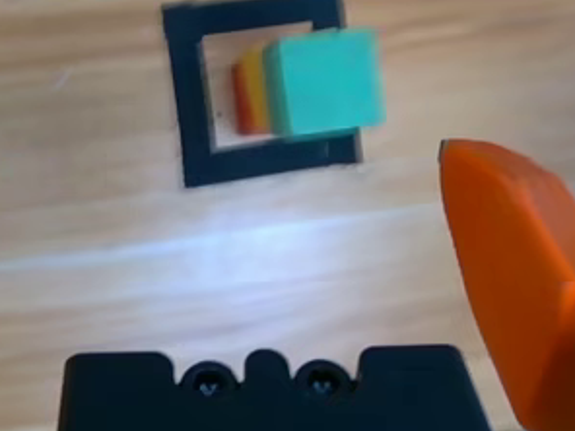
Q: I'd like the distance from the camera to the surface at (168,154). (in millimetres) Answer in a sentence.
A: Relative to the camera, the surface at (168,154) sits at a depth of 418 millimetres.
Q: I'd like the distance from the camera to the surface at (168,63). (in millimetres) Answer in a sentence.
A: Relative to the camera, the surface at (168,63) sits at a depth of 413 millimetres.
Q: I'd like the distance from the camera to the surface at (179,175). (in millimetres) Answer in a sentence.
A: Relative to the camera, the surface at (179,175) sits at a depth of 420 millimetres.
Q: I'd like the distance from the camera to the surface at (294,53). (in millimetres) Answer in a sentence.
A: Relative to the camera, the surface at (294,53) sits at a depth of 348 millimetres.
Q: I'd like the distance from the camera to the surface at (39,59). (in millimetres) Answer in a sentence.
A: Relative to the camera, the surface at (39,59) sits at a depth of 398 millimetres.
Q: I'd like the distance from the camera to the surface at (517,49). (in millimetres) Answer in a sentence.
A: Relative to the camera, the surface at (517,49) sits at a depth of 455 millimetres.
